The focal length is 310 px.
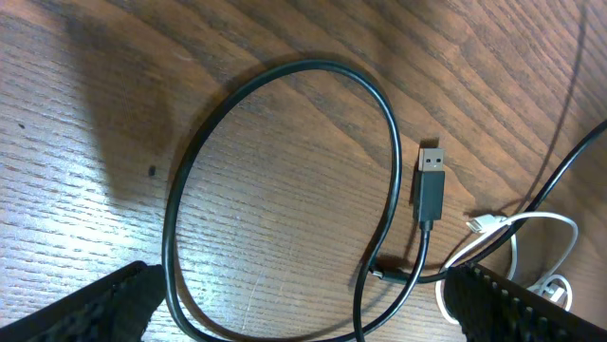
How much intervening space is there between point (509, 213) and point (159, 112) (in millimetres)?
224

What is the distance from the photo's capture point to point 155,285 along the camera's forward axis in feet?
0.283

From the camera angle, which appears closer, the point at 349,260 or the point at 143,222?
the point at 143,222

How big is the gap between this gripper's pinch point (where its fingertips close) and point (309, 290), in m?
0.084

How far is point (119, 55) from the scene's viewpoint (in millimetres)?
106

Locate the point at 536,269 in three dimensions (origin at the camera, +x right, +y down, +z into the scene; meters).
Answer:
(0.188, 0.080, 0.250)

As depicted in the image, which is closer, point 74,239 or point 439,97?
point 74,239

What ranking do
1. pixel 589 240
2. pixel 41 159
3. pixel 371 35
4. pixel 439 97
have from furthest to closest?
pixel 589 240 → pixel 439 97 → pixel 371 35 → pixel 41 159

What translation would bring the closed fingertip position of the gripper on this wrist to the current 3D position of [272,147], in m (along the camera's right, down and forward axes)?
(-0.014, -0.044, 0.042)

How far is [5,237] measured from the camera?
11.3 centimetres

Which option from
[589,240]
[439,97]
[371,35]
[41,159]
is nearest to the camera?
[41,159]

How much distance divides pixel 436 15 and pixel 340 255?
0.425 ft

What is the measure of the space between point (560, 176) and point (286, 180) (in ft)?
0.634

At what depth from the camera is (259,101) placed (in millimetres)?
128

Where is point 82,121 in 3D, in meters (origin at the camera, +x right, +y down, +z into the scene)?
(-0.080, -0.018, 0.109)

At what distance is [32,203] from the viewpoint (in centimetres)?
11.2

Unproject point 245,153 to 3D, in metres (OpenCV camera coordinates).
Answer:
(-0.027, -0.008, 0.134)

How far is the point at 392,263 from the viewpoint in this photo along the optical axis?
188mm

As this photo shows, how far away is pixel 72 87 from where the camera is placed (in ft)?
0.344

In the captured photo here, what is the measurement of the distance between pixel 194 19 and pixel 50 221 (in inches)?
3.70

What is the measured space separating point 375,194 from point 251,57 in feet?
0.305

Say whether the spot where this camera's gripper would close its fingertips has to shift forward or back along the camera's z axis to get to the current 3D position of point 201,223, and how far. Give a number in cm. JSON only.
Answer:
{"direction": "forward", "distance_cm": 4.3}

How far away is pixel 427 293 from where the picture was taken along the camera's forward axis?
0.210 metres

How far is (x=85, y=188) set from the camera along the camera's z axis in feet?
0.383

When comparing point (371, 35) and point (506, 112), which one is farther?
point (506, 112)

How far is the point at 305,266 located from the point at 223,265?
4.4cm

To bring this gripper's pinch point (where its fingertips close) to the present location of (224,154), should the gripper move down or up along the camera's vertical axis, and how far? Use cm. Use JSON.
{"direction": "up", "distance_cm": 4.1}
